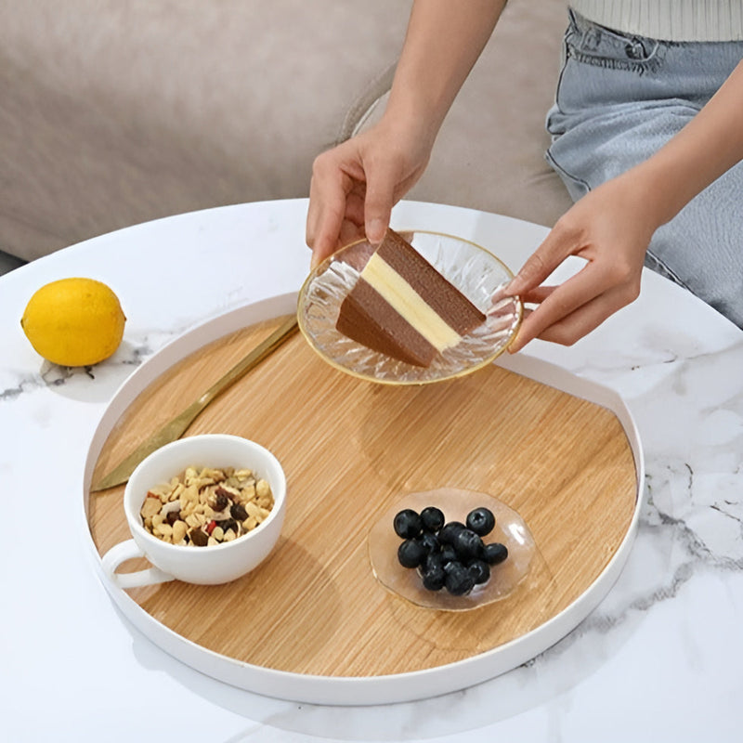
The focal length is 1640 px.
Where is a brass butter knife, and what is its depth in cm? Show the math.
Position in the image: (196, 408)
Edges: (90, 491), (296, 320)
Size in the image = sqrt((296 - 90)**2 + (491 - 320)**2) = 268 px
Real size ~ 18.5 cm
Distance from the camera = focal length * real size / size in the image = 1640 * 18.5 / 268 = 113.2 cm
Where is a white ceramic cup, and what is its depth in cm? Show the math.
Position in the image: (196, 556)
Edges: (116, 584), (272, 454)
Size in the image = sqrt((272 - 116)**2 + (584 - 454)**2) = 203 px
Real size ~ 12.3 cm
Distance from the camera = focal length * real size / size in the image = 1640 * 12.3 / 203 = 99.4 cm
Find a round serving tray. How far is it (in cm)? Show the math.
Position in the image: (344, 498)
Edges: (88, 512), (636, 512)
Size in the image = 636 - 88 = 548 px
Real size ~ 35.9 cm
Distance from the camera = focal length * real size / size in the image = 1640 * 35.9 / 548 = 107.4 cm
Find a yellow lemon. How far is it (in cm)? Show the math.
Position in the image: (74, 321)
Edges: (20, 320), (123, 323)
Size in the image = sqrt((123 - 20)**2 + (323 - 320)**2) = 103 px
Real size ~ 7.2 cm
Distance from the camera = focal length * real size / size in the image = 1640 * 7.2 / 103 = 114.6 cm
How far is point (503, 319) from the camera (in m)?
1.125
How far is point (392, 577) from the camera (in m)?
1.022
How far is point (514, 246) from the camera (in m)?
1.265
